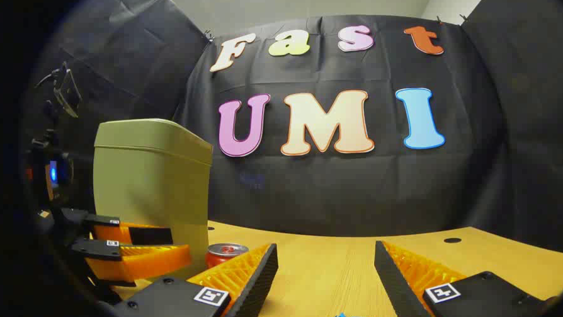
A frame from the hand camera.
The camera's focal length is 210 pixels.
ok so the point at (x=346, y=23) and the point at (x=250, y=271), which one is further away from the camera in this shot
the point at (x=346, y=23)
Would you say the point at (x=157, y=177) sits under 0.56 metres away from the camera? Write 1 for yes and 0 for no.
1
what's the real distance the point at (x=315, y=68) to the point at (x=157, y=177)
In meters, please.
0.885 metres
